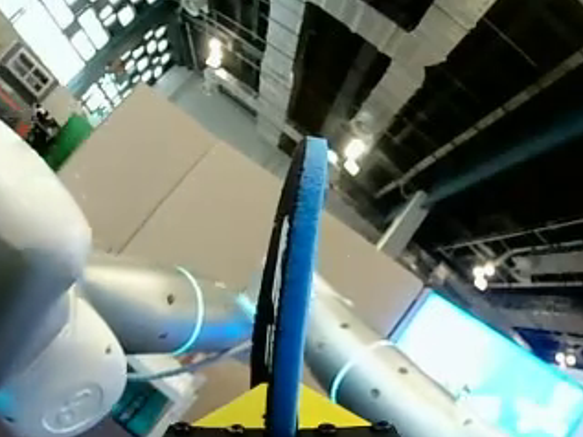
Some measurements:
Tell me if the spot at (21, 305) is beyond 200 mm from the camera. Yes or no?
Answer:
No.
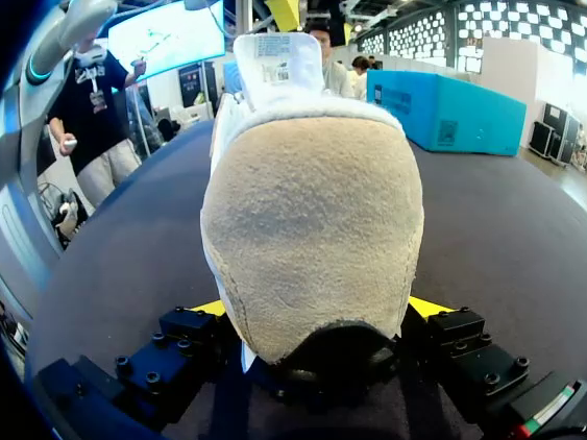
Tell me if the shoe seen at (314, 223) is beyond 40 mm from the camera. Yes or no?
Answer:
Yes.
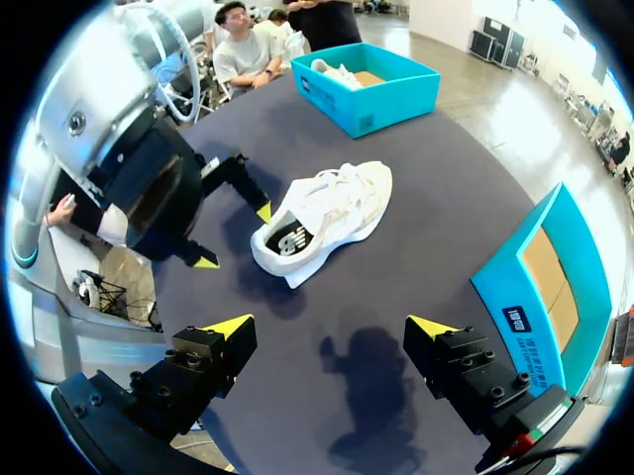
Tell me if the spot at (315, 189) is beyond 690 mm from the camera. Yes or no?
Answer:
No.
